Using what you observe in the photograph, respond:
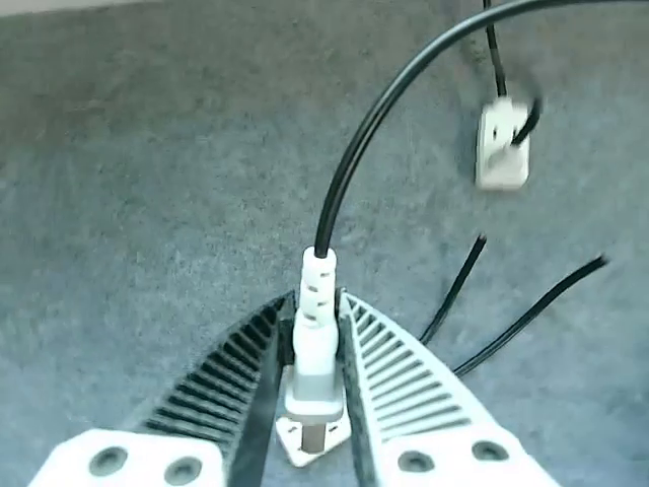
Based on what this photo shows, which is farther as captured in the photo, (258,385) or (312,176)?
(312,176)

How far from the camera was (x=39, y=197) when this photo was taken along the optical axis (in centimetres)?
35.7

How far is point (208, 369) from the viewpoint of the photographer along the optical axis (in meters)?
0.10

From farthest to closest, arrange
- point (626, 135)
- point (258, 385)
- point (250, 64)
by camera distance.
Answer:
point (250, 64)
point (626, 135)
point (258, 385)

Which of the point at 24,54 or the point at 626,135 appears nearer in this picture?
the point at 626,135

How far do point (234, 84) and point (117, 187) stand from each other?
0.12 m

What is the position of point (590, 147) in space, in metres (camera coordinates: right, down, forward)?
(0.171, -0.062, 0.296)

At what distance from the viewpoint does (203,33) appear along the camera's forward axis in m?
0.36

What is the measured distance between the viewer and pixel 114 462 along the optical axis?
0.238 feet

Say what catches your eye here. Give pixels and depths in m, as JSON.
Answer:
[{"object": "white plug", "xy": [312, 350], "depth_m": 0.121}]

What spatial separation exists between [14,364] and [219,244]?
0.566ft

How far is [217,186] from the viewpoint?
0.34 m

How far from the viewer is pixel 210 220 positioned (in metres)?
0.33

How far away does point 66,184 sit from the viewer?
0.35 meters

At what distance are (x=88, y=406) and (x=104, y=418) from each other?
0.59 inches

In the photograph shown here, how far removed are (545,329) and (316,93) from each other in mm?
221

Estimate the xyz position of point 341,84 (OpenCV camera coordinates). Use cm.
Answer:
(1.2, -11.6, 33.4)

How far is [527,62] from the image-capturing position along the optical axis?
313 millimetres
